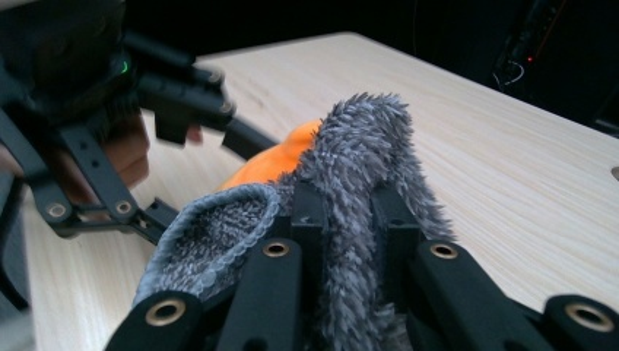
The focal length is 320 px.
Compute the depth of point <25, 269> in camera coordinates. 9.5 in
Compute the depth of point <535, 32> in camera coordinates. 63.7 in
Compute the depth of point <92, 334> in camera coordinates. 7.4 in
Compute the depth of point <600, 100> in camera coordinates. 52.7 in
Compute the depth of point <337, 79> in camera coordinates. 19.6 in
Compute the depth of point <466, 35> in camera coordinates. 56.7 in
